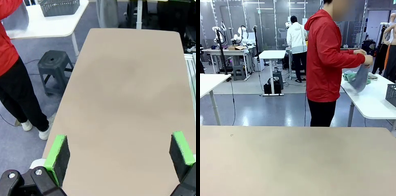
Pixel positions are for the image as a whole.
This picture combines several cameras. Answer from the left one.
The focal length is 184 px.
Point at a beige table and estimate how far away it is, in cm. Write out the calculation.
Location: (125, 90)
Edge pixels: (55, 117), (193, 113)
Size in the image = sqrt((193 - 55)^2 + (117 - 113)^2) = 138 px
Physical size ≈ 59.7 cm
Distance from the camera = focal length * physical size / size in the image = 184 * 59.7 / 138 = 79.6 cm
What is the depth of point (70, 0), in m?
1.425
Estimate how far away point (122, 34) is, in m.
1.140
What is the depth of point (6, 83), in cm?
100.1
